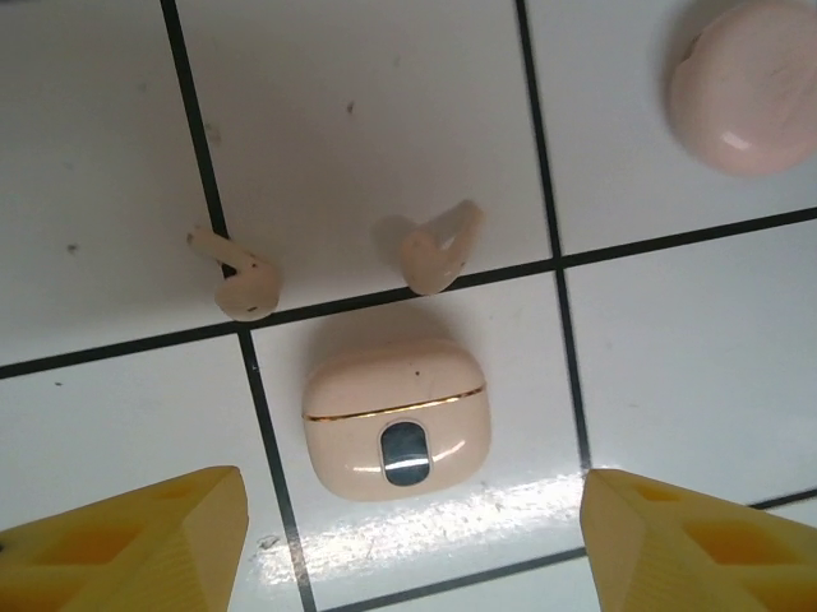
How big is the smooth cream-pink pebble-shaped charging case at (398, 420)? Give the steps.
Actual size ~ 5.2 cm
Edges: (307, 437), (488, 404)
Apparent size = sqrt((488 - 307)**2 + (437 - 404)**2) = 184 px
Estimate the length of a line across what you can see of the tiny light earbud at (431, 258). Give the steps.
Actual size ~ 2.7 cm
Edges: (403, 275), (479, 230)
Apparent size = sqrt((479 - 403)**2 + (275 - 230)**2) = 88 px
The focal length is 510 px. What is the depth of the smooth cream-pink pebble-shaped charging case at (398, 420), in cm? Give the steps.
Depth = focal length * actual size / apparent size = 510 * 5.2 / 184 = 14.4 cm
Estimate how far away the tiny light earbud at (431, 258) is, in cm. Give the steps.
Depth = focal length * actual size / apparent size = 510 * 2.7 / 88 = 15.6 cm
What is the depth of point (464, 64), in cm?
14.9
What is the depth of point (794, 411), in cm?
17.6
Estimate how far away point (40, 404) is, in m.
0.148
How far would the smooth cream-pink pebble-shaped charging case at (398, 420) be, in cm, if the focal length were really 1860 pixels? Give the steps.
Depth = focal length * actual size / apparent size = 1860 * 5.2 / 184 = 52.6 cm
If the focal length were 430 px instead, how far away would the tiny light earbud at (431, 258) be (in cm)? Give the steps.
Depth = focal length * actual size / apparent size = 430 * 2.7 / 88 = 13.2 cm
